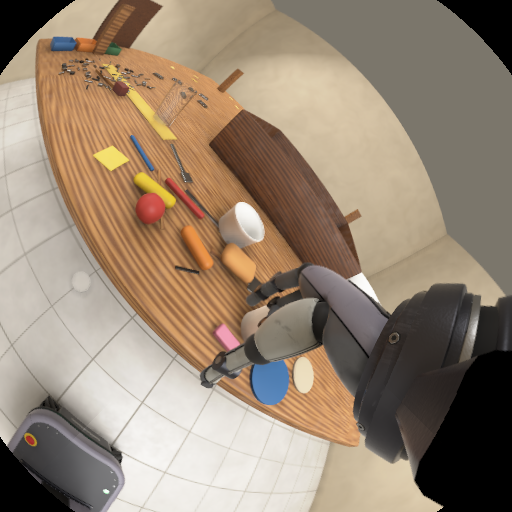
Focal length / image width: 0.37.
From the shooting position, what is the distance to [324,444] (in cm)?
117.0

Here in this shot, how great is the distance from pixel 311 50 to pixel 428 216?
11.182 ft

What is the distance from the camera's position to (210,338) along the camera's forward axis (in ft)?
0.919

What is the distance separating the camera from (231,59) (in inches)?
79.77

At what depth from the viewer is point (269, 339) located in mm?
81

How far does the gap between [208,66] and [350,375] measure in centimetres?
426.9

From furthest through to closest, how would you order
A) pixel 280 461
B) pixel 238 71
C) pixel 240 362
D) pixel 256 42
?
1. pixel 256 42
2. pixel 238 71
3. pixel 280 461
4. pixel 240 362

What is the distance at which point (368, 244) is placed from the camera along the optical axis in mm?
2959

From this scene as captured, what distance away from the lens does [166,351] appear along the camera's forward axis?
2.655ft

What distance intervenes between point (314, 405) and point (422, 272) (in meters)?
3.154

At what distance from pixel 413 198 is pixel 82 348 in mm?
4040

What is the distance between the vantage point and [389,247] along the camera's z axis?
9.268 feet

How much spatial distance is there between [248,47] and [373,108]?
2.359 m

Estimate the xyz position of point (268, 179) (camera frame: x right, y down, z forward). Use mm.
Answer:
(40, -245, 571)

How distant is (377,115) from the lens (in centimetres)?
188.7

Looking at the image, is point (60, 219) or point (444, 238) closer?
point (60, 219)

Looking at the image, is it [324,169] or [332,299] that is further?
[324,169]

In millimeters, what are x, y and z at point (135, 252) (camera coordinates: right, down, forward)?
(-183, -5, 247)

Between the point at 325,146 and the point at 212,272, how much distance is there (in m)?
2.965

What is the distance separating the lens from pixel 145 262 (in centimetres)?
25.4

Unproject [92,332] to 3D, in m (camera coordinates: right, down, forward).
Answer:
(-0.731, 0.342, 0.571)

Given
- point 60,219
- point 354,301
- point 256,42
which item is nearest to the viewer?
point 354,301

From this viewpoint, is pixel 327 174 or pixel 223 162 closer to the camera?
pixel 223 162
